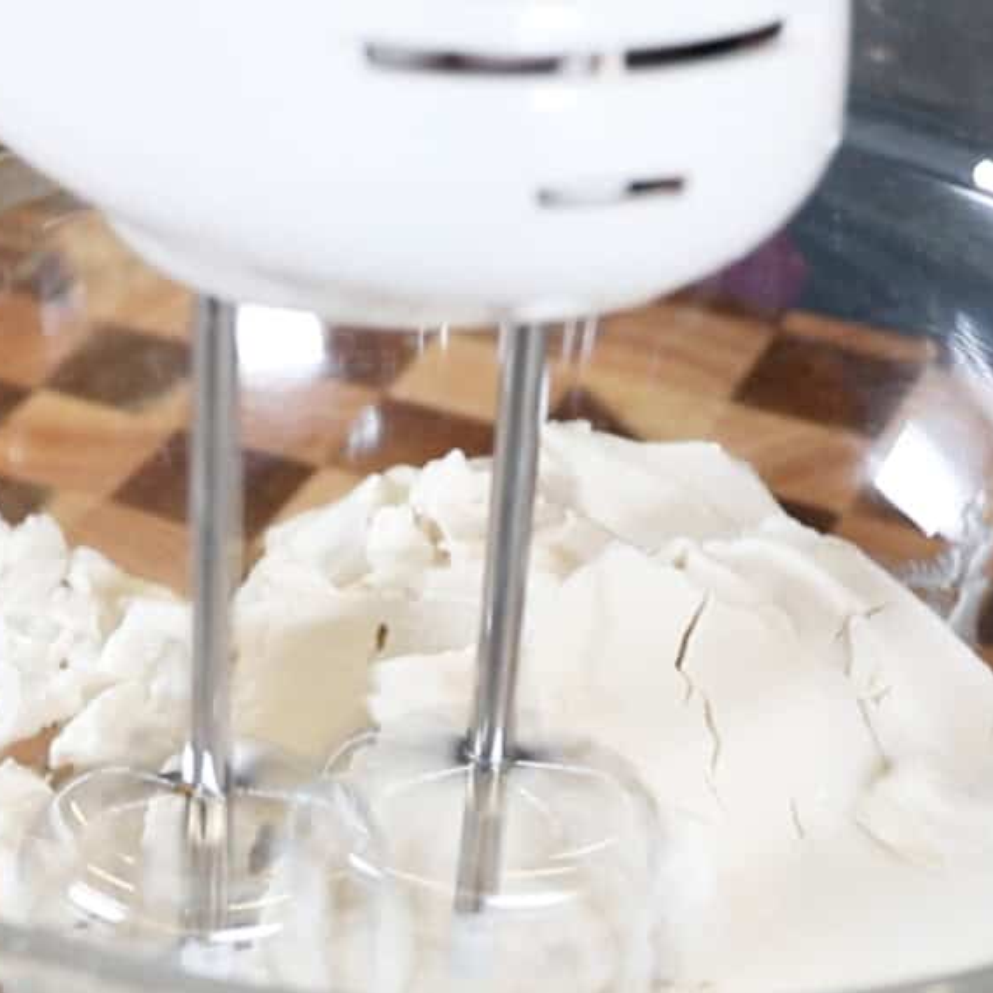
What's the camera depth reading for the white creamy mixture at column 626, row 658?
approximately 54.4cm
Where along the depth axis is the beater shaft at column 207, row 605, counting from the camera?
approximately 48.9cm
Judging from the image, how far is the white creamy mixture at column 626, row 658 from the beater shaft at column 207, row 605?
approximately 7.8cm
